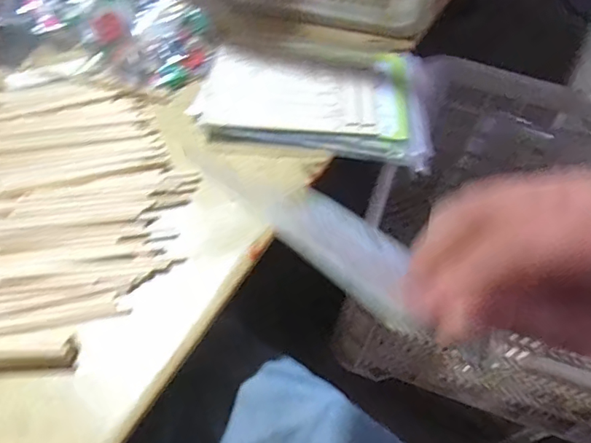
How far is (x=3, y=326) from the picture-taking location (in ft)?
1.27

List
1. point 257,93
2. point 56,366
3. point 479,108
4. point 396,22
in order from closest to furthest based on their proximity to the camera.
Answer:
point 56,366, point 257,93, point 396,22, point 479,108

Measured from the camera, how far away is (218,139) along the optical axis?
19.80 inches

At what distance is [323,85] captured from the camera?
544 mm

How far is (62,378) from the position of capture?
37.6cm

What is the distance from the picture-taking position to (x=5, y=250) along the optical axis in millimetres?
423

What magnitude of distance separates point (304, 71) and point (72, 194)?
0.28 m

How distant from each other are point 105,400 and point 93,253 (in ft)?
0.41

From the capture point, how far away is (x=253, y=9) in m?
0.64

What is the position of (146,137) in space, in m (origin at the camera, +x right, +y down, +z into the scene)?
(-0.150, -0.085, 0.504)

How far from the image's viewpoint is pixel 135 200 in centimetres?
46.0

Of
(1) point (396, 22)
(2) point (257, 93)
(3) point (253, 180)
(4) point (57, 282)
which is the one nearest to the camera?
(4) point (57, 282)

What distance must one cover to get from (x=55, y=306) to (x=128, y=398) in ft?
0.32

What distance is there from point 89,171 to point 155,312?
164 mm

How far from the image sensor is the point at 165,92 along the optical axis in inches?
21.93

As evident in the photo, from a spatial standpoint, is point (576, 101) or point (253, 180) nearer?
point (253, 180)

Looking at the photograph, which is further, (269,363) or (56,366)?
(269,363)

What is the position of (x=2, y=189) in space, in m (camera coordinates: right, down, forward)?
(-0.268, -0.030, 0.456)

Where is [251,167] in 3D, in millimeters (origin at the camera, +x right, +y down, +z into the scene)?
(-43, -53, 490)

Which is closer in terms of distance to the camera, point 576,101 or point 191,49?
point 191,49

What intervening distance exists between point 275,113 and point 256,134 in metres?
0.03

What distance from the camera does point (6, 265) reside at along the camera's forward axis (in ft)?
1.37
